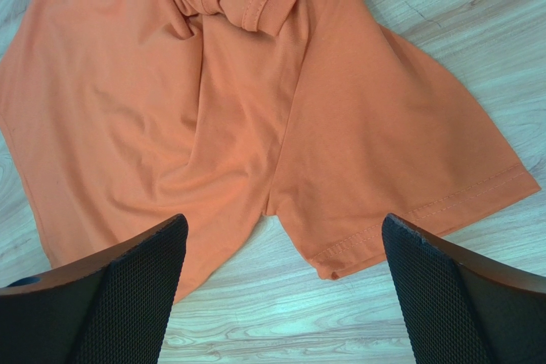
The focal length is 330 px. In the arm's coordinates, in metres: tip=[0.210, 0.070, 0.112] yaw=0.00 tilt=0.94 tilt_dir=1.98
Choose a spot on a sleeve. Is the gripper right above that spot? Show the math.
Sleeve: at (417, 175)
Going straight down, the gripper lands at: (356, 197)
Gap right in the image ≈ 0.042 m
Gap up in the image ≈ 0.016 m
Image right, in the arm's axes = (cos(yaw), sin(yaw)) = (cos(0.00), sin(0.00)) = (1.000, 0.000)
Image up, in the arm's axes = (-sin(yaw), cos(yaw)) = (0.000, 1.000)
Move = gap right × image right + gap up × image up = 0.042 × (1.000, 0.000) + 0.016 × (0.000, 1.000) = (0.042, 0.016) m
Goal = tip + move = (0.210, 0.070) + (0.042, 0.016) = (0.252, 0.086) m
Distance to move = √(0.042² + 0.016²) = 0.045 m
Lined up (within 0.02 m)? 0.045 ≥ 0.02, so no
